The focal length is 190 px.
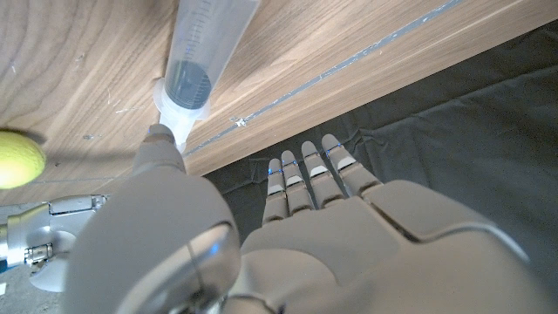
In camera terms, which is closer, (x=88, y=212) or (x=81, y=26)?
(x=81, y=26)

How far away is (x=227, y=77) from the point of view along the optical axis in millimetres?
268

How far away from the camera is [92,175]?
48.8cm

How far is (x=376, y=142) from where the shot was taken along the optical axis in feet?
1.735

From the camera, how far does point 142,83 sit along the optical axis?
0.234m

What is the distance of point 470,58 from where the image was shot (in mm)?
432

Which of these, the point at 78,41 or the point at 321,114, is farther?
the point at 321,114

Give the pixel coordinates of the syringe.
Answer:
[202,48]

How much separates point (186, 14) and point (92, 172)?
485 millimetres

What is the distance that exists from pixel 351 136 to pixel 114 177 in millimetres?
678

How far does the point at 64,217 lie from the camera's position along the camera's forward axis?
0.287 metres

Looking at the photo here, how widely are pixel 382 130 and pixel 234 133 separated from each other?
0.391 metres

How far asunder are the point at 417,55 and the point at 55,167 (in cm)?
72.7

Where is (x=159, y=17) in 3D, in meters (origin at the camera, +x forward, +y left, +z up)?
(0.167, 0.099, 0.114)

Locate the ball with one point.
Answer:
[17, 159]

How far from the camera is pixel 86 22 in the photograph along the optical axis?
0.155 metres

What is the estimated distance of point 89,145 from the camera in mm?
340

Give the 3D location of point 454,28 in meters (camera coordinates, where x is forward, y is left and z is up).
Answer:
(0.305, -0.283, 0.194)

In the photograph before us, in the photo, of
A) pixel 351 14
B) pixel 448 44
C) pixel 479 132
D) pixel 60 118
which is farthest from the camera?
pixel 479 132
